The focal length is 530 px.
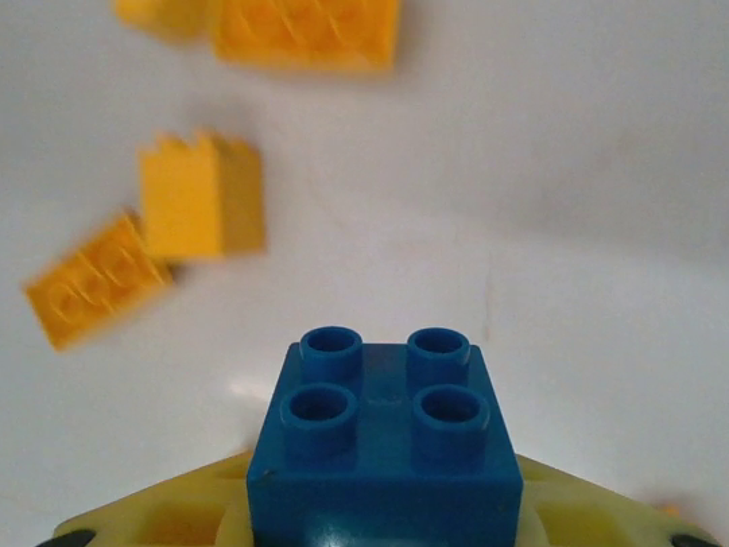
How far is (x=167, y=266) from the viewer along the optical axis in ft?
0.730

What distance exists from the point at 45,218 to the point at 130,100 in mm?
70

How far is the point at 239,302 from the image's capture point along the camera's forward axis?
0.701 ft

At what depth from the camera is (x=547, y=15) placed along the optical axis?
16.7cm

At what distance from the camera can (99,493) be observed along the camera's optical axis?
0.250 metres

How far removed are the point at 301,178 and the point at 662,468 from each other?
6.31 inches

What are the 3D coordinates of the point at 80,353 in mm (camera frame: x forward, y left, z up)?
(243, 130, -37)

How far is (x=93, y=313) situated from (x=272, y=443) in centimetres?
18.0

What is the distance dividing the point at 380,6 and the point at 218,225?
0.086 m

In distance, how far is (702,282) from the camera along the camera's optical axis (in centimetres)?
16.1

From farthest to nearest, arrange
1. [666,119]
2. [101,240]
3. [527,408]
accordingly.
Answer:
[101,240]
[527,408]
[666,119]

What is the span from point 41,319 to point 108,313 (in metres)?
0.033

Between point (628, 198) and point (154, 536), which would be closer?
point (154, 536)

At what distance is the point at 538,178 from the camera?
17.3cm

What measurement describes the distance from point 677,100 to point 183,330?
198 mm

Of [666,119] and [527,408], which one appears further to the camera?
[527,408]

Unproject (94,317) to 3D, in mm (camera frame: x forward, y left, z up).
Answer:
(212, 107, -18)

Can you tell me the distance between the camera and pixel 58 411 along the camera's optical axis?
252 mm

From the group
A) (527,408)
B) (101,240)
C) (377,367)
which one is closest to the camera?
(377,367)

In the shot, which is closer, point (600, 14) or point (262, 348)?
point (600, 14)

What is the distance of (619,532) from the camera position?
0.205 ft

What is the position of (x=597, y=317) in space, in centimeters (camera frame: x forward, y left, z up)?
(17.1, -7.7, -1.4)

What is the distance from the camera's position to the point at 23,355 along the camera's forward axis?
10.01 inches
